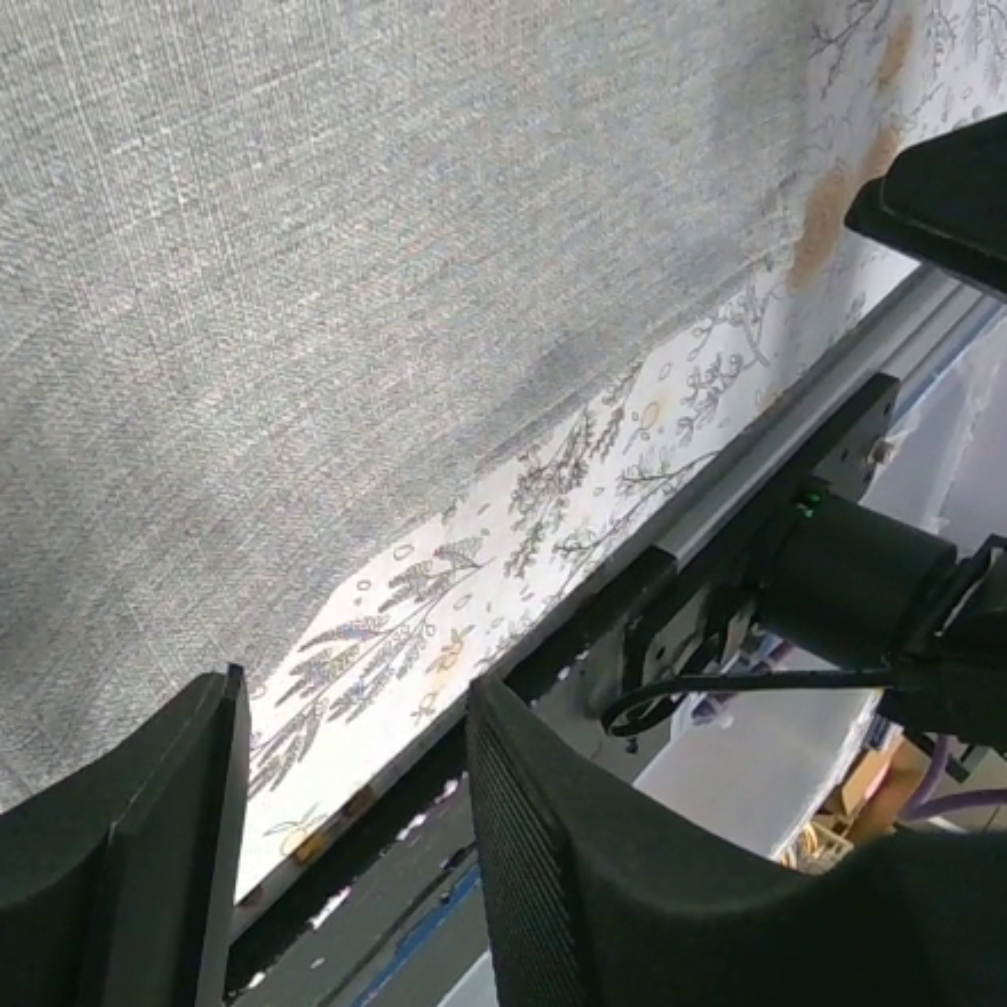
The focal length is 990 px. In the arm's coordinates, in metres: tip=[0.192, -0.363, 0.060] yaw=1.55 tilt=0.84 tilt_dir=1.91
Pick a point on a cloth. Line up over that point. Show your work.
Cloth: at (72, 273)
Spot straight below the gripper: (160, 558)
Offset right in the image ≈ -0.010 m
Offset up in the image ≈ 0.055 m
Image right, in the arm's axes = (cos(yaw), sin(yaw)) = (cos(1.55), sin(1.55)) = (0.021, 1.000)
Image up, in the arm's axes = (-sin(yaw), cos(yaw)) = (-1.000, 0.021)
Move = offset right · image right + offset up · image up = -0.010 · (0.021, 1.000) + 0.055 · (-1.000, 0.021) = (-0.055, -0.009) m
Goal = tip + move = (0.192, -0.363) + (-0.055, -0.009) = (0.137, -0.372) m
Length of the move = √((-0.055)² + (-0.009)²) = 0.056 m
Lined up before moving (within 0.02 m)? 0.056 ≥ 0.02, so no
